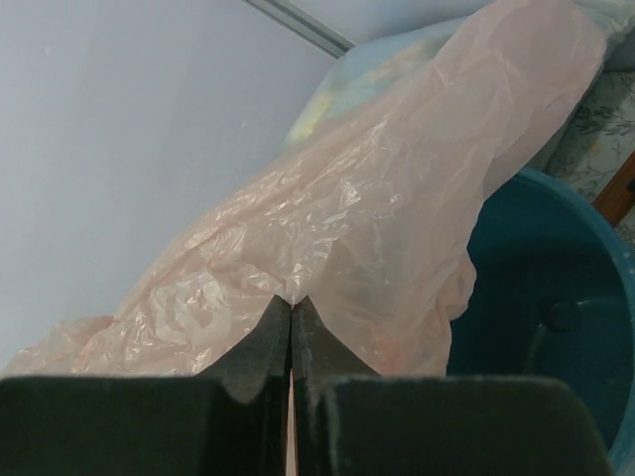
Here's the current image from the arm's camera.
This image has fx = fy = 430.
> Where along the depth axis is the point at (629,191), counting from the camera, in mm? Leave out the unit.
468
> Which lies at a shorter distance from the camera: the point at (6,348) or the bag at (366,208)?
bag at (366,208)
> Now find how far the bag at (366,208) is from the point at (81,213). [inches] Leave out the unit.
24.8
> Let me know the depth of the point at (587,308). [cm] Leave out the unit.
47.7
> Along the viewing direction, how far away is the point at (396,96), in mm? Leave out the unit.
177
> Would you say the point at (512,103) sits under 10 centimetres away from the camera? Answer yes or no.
No
